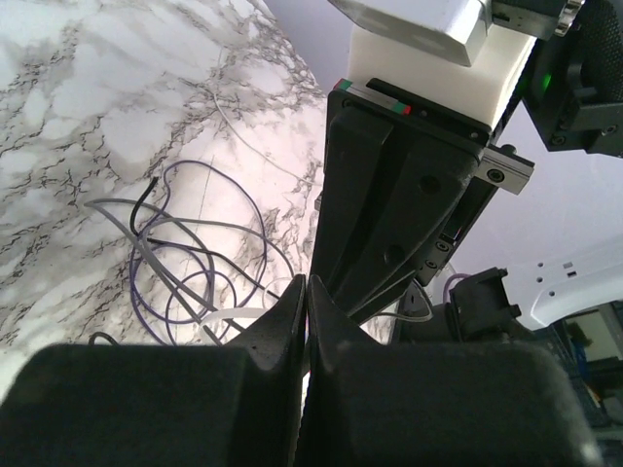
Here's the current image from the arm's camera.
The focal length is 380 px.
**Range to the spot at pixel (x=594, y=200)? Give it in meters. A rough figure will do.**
Approximately 0.66m.

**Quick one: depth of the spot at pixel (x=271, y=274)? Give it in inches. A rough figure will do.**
Estimated at 14in.

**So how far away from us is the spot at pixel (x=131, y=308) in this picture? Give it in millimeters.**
Maybe 239mm.

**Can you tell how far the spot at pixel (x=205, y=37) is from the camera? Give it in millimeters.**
The camera is 422mm from the spot at pixel (x=205, y=37).

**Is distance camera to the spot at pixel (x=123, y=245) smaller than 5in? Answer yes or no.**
no

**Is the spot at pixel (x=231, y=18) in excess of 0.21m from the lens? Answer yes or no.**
yes

